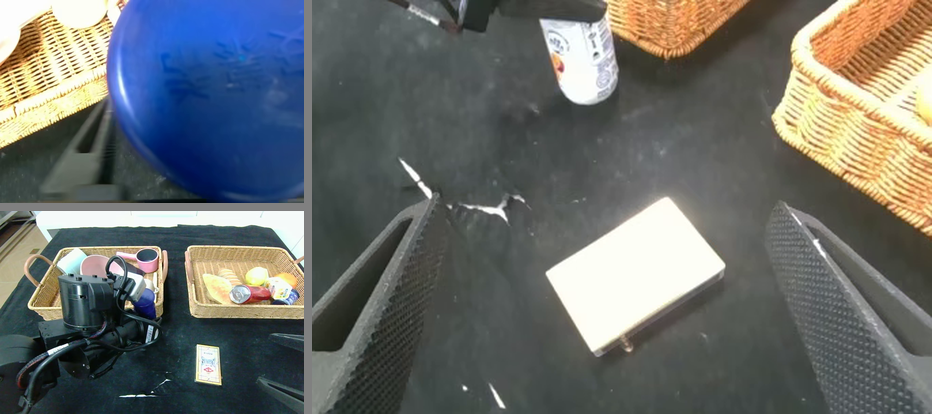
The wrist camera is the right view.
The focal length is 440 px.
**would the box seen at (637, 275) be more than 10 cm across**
no

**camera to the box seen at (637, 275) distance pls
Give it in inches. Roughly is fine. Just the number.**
11

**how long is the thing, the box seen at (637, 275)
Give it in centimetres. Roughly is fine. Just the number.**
10

